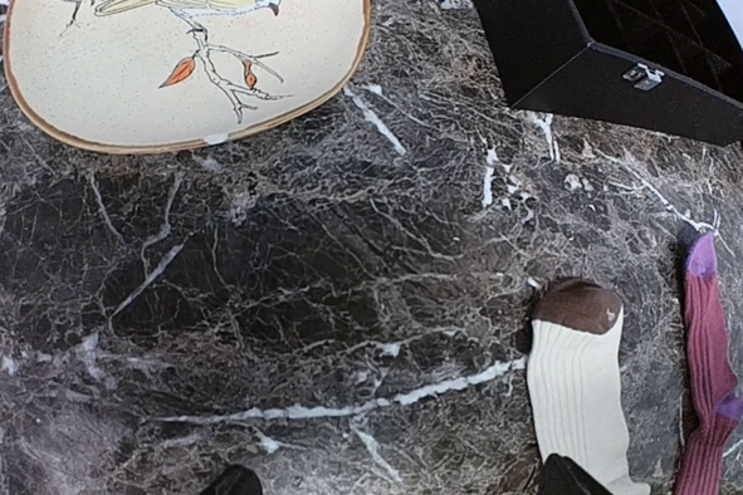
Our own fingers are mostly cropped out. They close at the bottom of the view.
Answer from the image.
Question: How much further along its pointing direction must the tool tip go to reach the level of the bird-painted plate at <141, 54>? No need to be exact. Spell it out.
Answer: fourteen centimetres

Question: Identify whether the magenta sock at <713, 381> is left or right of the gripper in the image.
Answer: right

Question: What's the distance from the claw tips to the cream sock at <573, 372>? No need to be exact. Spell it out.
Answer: eighteen centimetres

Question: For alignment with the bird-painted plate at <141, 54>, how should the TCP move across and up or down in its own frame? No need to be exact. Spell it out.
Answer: left twelve centimetres, up eleven centimetres

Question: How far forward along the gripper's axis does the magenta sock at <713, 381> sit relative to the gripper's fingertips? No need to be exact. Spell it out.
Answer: sixteen centimetres

